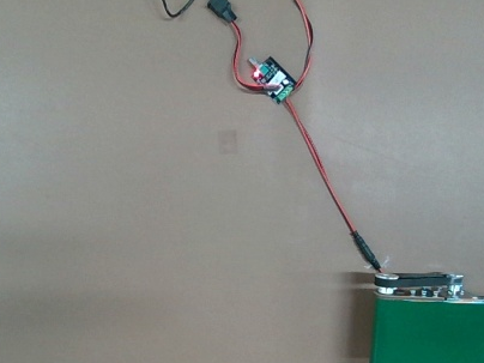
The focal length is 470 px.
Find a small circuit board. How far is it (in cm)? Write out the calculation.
Position in the image: (270, 73)
Opposite edges: (252, 58), (288, 95)
Span in pixels = sqrt((288 - 252)^2 + (95 - 58)^2) = 52 px
Actual span ≈ 6.4 cm
Depth = focal length * actual span / span in pixels = 470 * 6.4 / 52 = 57.8 cm
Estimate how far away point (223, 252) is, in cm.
60.1
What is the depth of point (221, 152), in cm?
58.7
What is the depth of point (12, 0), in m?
0.55
